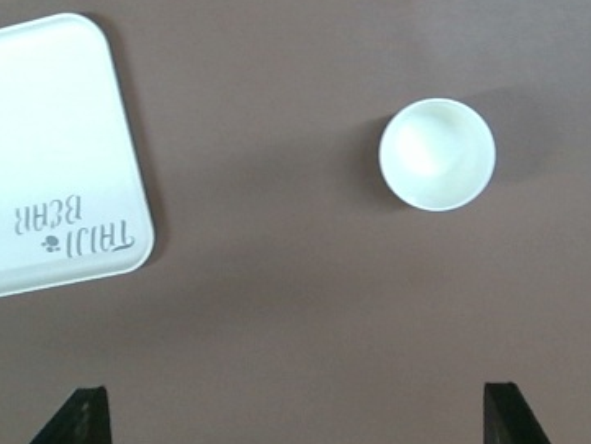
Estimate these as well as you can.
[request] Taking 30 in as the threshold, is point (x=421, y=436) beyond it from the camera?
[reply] no
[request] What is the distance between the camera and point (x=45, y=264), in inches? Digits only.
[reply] 22.5
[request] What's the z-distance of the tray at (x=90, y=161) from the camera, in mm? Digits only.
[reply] 545
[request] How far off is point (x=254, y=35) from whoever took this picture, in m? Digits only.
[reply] 0.504
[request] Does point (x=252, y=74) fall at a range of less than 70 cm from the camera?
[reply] yes
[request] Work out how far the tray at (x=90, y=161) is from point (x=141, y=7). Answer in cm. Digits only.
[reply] 13.6
